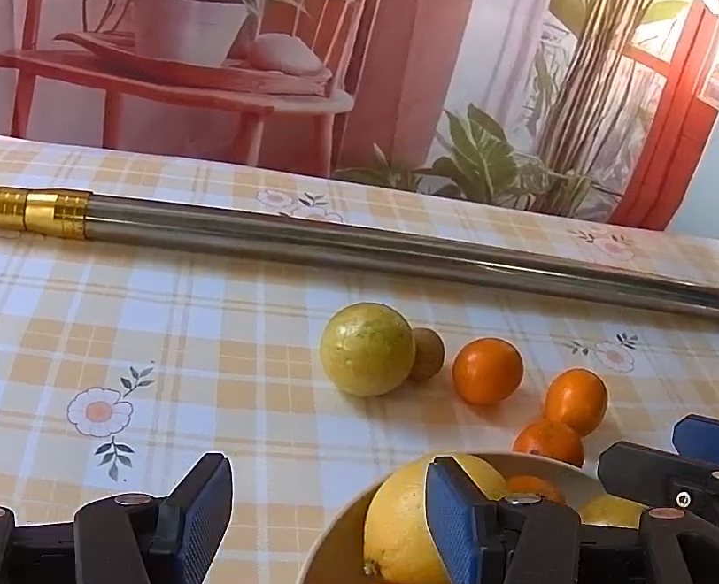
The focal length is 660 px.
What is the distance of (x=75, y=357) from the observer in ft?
1.020

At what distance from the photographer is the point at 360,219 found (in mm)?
489

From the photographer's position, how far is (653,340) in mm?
449

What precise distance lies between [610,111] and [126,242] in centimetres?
66.8

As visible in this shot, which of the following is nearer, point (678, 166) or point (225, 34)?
point (225, 34)

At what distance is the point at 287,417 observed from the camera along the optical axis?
31.7cm

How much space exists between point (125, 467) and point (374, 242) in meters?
0.216

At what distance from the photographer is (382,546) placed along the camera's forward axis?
0.738 feet

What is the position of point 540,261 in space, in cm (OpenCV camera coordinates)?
(12.4, -2.1, 44.3)

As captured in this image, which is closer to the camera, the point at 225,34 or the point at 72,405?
the point at 72,405

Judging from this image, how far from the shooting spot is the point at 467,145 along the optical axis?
0.846 m

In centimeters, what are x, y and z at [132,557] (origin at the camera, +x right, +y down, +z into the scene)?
(-3.0, 3.5, 7.9)

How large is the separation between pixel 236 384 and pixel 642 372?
0.269 m

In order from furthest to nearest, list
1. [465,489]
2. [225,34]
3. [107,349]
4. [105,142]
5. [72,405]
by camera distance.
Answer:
[105,142], [225,34], [107,349], [72,405], [465,489]

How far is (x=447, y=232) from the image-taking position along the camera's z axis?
50.7 cm

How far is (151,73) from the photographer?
0.758 m

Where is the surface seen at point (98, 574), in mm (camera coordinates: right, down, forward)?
(-33, 36, 73)

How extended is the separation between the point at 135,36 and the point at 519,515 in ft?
2.543

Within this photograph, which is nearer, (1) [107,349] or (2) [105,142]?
(1) [107,349]

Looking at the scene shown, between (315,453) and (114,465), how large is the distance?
0.304 ft

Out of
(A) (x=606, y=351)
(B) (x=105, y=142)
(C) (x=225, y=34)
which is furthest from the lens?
(B) (x=105, y=142)

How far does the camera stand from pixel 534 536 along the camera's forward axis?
0.089 metres

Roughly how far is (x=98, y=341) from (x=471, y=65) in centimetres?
61.6
